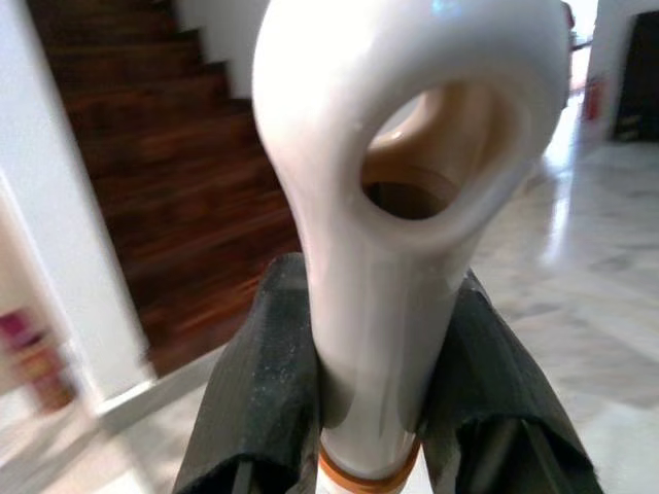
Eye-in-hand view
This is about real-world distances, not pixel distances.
range the spot at (422, 424) to the spot at (586, 462): 2.5cm
the spot at (45, 143) to the spot at (426, 182) dist: 99.6cm
deeper object, the spot at (45, 143) vs the spot at (426, 182): The spot at (45, 143)
the spot at (375, 408) camera range: 6.8cm
sensor-to-spot at (297, 305) distance: 7.1cm
the spot at (422, 424) depth (from camera): 7.5cm
the spot at (339, 467) depth value: 8.1cm
depth reading for the spot at (586, 462): 6.1cm
